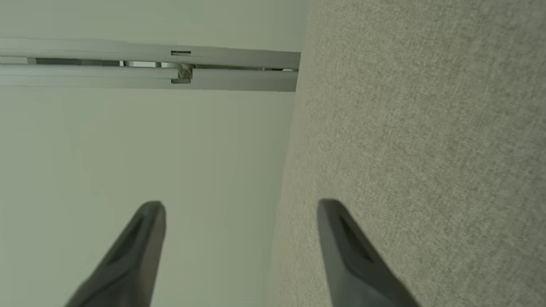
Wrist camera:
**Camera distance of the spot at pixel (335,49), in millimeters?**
281 mm

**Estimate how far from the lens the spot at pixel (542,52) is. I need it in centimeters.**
13.1 cm

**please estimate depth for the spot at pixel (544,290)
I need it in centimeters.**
12.6 cm

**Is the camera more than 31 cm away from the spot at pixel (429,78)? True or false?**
false

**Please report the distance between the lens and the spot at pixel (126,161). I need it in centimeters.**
66.8 cm

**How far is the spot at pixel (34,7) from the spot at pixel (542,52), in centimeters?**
64.0 cm

